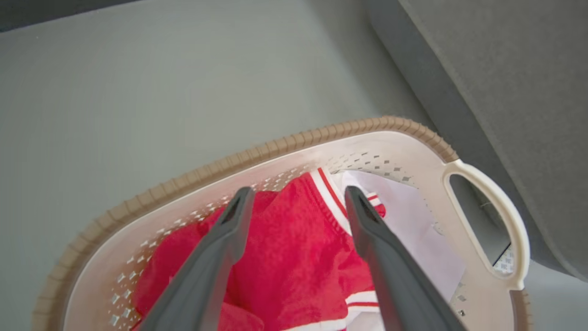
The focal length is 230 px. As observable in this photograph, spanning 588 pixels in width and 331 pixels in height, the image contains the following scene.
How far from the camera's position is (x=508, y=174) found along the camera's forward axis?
10.01 inches

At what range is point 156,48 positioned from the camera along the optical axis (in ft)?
0.98

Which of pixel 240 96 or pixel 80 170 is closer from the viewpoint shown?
pixel 80 170

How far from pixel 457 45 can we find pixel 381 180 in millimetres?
175

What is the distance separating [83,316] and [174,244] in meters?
0.06

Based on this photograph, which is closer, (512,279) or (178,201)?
(178,201)

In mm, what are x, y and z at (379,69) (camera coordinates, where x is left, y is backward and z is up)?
(-152, -396, 190)

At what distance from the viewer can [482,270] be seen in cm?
18.4

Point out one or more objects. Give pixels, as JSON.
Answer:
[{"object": "red clothing", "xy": [294, 248]}]

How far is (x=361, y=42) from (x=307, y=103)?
0.598 ft

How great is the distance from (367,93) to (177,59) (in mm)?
295

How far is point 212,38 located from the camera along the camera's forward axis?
0.33 meters

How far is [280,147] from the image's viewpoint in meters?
0.15

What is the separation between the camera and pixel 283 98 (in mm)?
332

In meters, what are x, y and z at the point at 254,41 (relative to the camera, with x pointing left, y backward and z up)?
(0.061, -0.347, 0.211)

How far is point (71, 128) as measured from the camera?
0.25 metres

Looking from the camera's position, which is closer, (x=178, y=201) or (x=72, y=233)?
(x=178, y=201)

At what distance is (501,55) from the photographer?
213 millimetres
